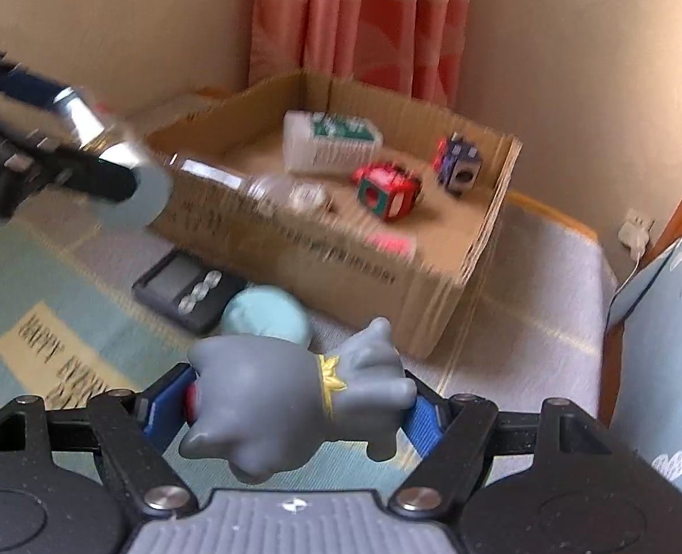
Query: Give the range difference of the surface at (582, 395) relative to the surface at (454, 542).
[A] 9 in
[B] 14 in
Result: A
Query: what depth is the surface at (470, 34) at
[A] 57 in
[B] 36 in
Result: B
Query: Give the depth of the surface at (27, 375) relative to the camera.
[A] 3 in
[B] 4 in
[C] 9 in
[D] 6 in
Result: C
